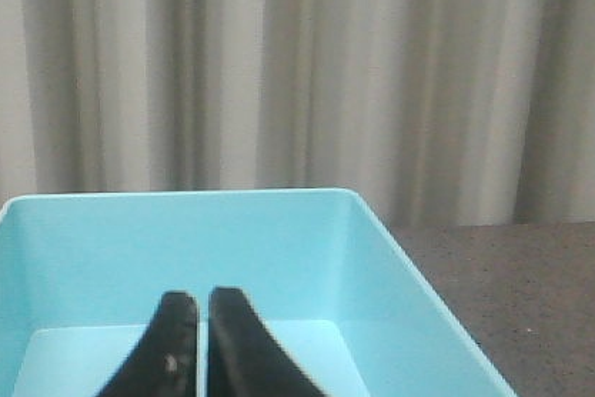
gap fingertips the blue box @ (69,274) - 389 mm
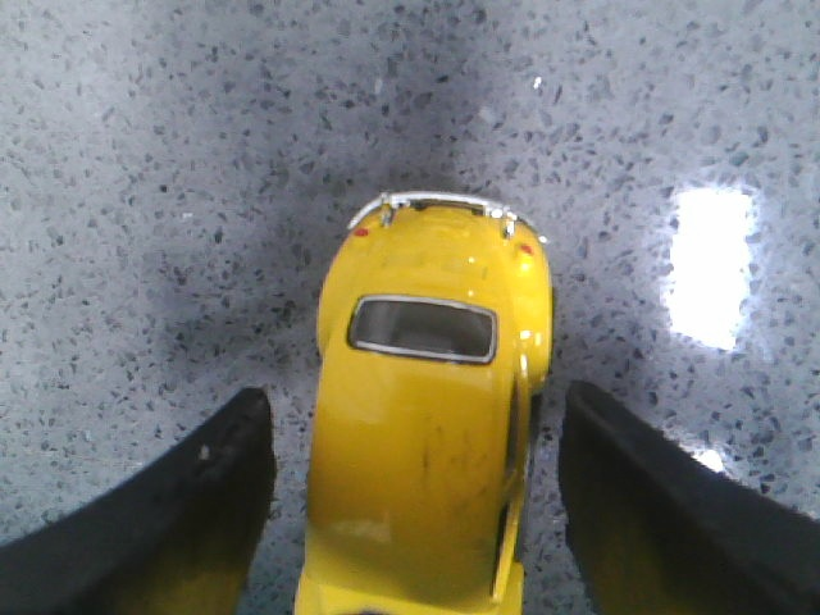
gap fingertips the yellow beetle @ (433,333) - 30 mm
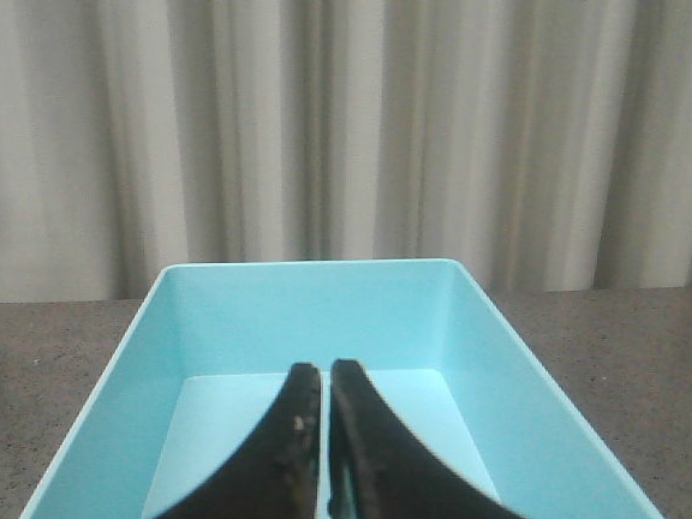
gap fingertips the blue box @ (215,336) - 388 mm
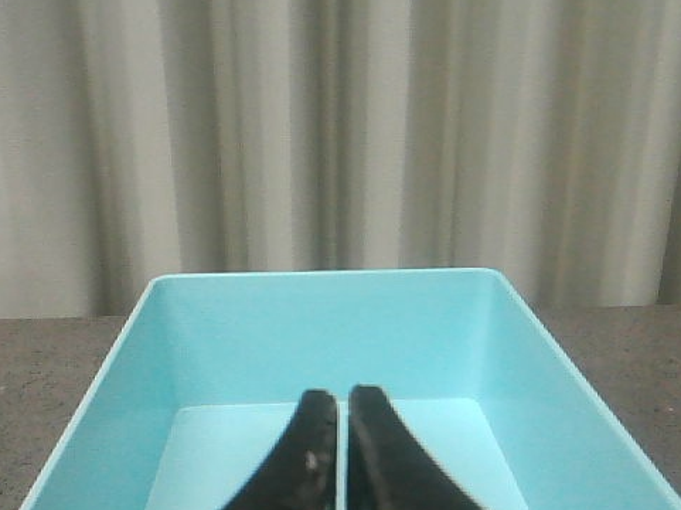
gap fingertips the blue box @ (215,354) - 386 mm
